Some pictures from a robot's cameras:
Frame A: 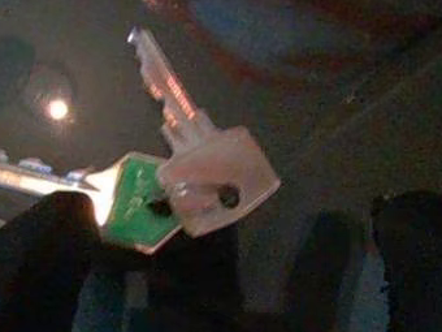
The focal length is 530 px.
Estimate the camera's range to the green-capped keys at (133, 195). about 0.11 m
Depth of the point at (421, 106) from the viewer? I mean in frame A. about 0.13 m
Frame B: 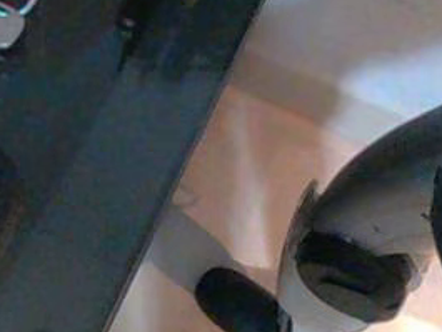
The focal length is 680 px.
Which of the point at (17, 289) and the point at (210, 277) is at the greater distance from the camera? the point at (210, 277)
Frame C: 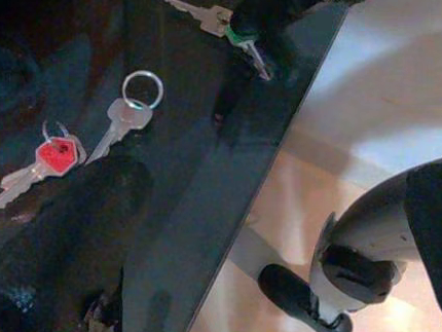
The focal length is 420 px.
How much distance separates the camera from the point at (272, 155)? about 0.25 m
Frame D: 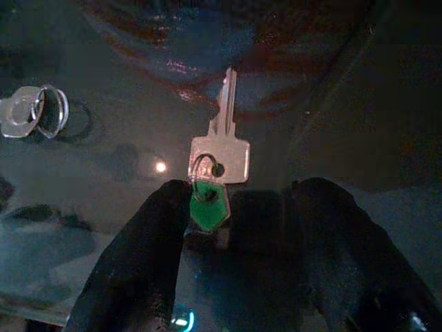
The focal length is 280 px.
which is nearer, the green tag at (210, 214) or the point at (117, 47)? the green tag at (210, 214)
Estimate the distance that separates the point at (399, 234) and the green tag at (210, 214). about 0.07 m
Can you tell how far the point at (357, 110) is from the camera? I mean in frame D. about 0.12 m
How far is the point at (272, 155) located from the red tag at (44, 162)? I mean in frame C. about 0.13 m
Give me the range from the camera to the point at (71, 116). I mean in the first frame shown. about 0.12 m
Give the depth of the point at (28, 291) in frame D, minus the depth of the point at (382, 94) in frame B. -0.80 m
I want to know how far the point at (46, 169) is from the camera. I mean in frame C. about 0.22 m
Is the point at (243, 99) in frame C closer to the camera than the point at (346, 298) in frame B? yes
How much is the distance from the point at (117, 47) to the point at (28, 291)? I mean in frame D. about 0.12 m
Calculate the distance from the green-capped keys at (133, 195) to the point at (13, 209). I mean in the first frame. about 0.03 m
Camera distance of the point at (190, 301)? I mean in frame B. about 0.83 m
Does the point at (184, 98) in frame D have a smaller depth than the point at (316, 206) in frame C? yes
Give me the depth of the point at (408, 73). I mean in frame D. about 0.12 m
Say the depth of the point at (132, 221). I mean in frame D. about 0.08 m
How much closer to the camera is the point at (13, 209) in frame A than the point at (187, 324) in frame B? 0.71 m
